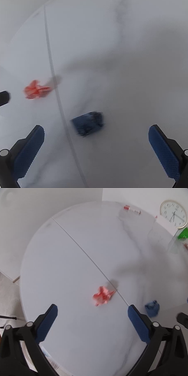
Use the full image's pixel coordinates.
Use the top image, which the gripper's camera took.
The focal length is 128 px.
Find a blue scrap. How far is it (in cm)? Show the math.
Location: (88, 123)
Endpoints: (75, 128), (103, 118)
Apparent size = sqrt((103 - 75)^2 + (128 - 118)^2) = 30 px
Real size: about 4.8 cm
Distance = focal length * real size / apparent size = 128 * 4.8 / 30 = 20.5 cm
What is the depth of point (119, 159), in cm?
17.0
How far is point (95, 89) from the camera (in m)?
0.232
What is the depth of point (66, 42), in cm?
30.8
